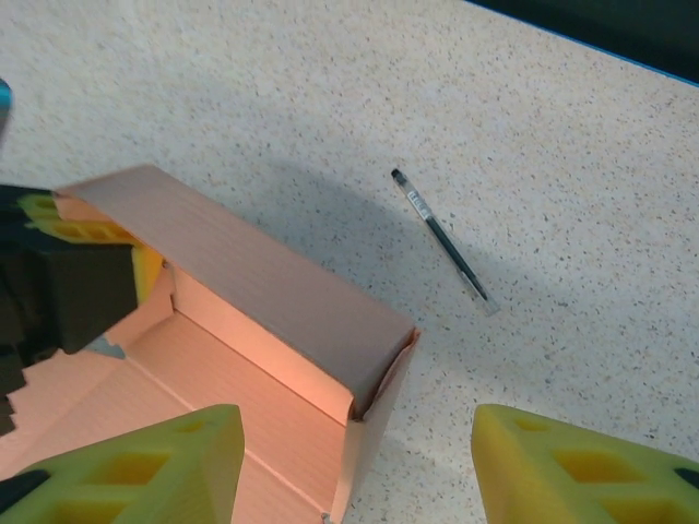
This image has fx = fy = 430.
The paper box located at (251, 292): nearer than 30 millimeters to the end effector's fingertips? Return a boolean.
False
Is the pen located at (476, 292) on the left or right of the gripper as seen in the photo? Answer in a sentence.
To center on the pen located at (476, 292), the arm must translate right.
how far do I still have to push forward to be even with the pen located at (476, 292)
Answer in millimeters. Answer in a sentence.
Looking down the gripper's axis, the fingertips are behind the pen located at (476, 292) by 215 millimeters.
